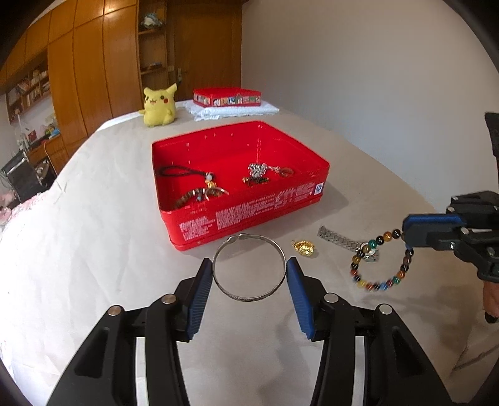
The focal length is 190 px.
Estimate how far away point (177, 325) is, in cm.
6.4
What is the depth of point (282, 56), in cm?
133.8
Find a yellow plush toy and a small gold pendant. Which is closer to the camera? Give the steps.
Yellow plush toy: pixel (158, 111), depth ≈ 55.2 cm
Small gold pendant: pixel (304, 248), depth ≈ 23.2 cm
Depths: 23.2 < 55.2
Answer: small gold pendant
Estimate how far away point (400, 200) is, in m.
0.323
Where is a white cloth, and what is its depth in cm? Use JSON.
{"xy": [201, 113], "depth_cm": 63.2}
